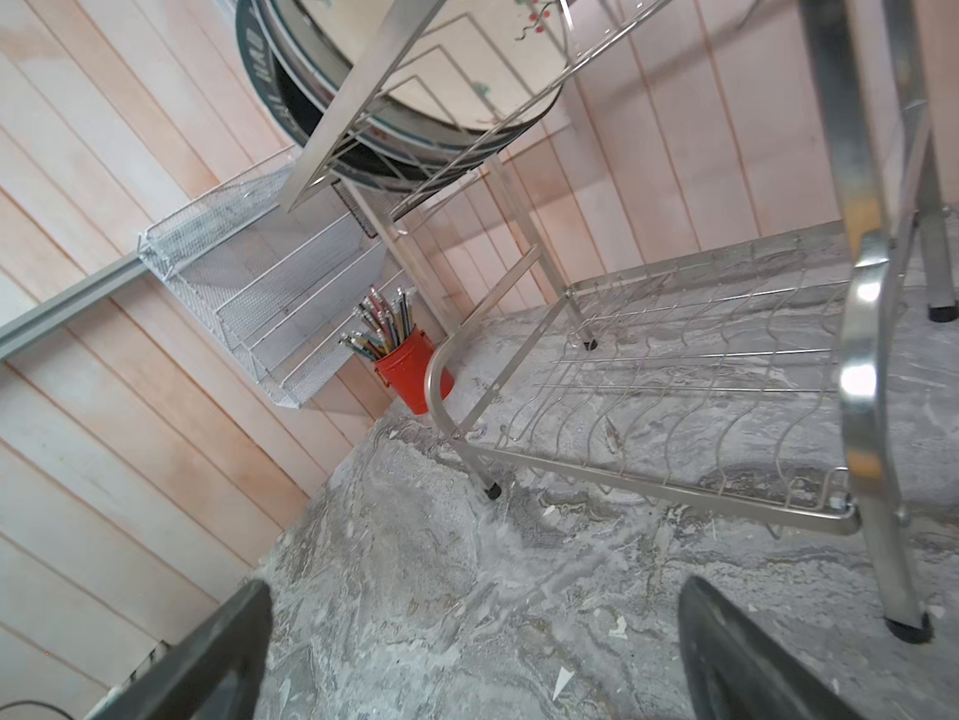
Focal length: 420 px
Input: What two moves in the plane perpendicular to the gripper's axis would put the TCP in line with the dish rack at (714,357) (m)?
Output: It's 0.242 meters right and 0.090 meters down.
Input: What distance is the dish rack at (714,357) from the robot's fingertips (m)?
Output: Distance is 0.399 meters.
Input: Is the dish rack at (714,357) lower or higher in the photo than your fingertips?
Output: The dish rack at (714,357) is higher in the photo.
